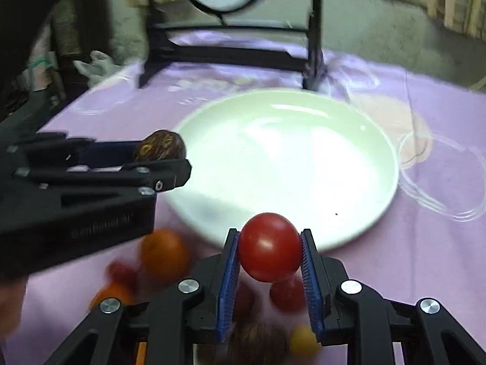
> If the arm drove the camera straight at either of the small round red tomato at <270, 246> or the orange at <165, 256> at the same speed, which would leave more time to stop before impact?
The orange
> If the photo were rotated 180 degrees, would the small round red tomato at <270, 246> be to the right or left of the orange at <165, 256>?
Left
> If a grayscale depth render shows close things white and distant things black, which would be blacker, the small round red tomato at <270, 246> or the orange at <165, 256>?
The orange
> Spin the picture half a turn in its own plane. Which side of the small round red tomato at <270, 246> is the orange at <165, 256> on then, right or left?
Right
